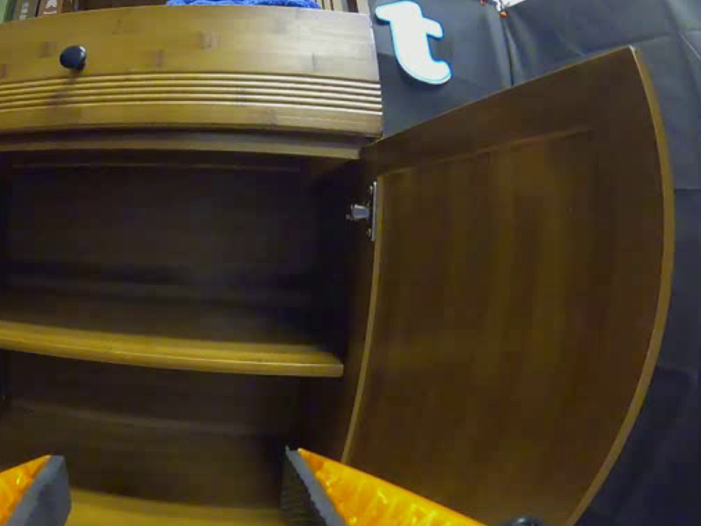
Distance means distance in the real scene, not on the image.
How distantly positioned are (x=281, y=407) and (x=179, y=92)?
2.019 feet

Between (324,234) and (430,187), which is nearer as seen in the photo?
(430,187)

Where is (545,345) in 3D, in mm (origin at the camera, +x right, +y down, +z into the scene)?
(98, 42, 198)

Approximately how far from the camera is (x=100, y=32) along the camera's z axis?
0.319 meters

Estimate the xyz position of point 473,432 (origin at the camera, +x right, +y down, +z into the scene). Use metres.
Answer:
(0.081, 0.107, 0.240)

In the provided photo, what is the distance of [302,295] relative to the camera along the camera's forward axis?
72.6 centimetres

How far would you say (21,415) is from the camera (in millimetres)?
573

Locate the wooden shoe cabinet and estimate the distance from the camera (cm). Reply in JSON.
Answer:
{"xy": [127, 79], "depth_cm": 32.8}

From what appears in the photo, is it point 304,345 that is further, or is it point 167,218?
point 167,218

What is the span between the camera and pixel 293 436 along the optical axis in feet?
2.369

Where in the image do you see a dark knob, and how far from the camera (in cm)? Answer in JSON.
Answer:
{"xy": [71, 56], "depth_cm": 29.5}

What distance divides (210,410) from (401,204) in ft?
1.880

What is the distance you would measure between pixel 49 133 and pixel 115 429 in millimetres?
585

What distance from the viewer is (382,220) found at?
1.234 feet

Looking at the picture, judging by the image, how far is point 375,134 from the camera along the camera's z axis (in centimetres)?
39.1

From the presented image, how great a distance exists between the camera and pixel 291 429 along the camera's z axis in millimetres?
752

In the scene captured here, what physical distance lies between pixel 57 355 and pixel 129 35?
35.7 cm

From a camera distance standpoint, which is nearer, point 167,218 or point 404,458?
point 404,458

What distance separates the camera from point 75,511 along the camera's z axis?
1.321ft
